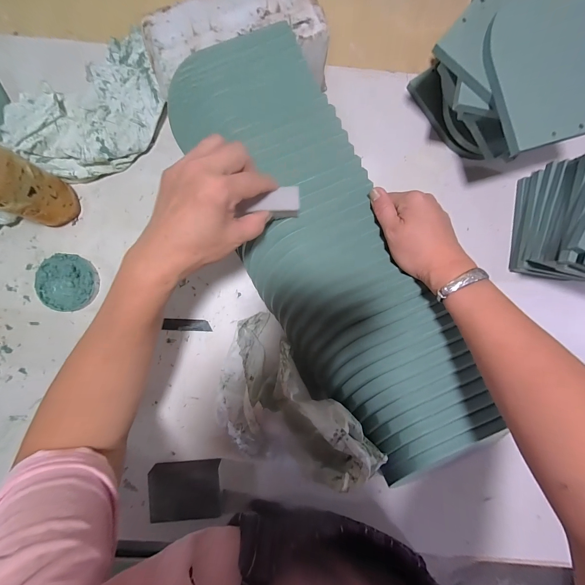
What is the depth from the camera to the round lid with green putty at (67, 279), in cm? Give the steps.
Edge pixels: (34, 282), (99, 282)
True size across the line of sight ~ 9.8 cm
Size in pixels = 99 - 34 = 65 px
Focal length ~ 260 px
Distance = focal length * true size / size in pixels = 260 * 9.8 / 65 = 39.2 cm
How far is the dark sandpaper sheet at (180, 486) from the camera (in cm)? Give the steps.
Edge pixels: (148, 490), (220, 490)
True size across the line of sight ~ 10.6 cm
Size in pixels = 220 - 148 = 72 px
Distance = focal length * true size / size in pixels = 260 * 10.6 / 72 = 38.3 cm
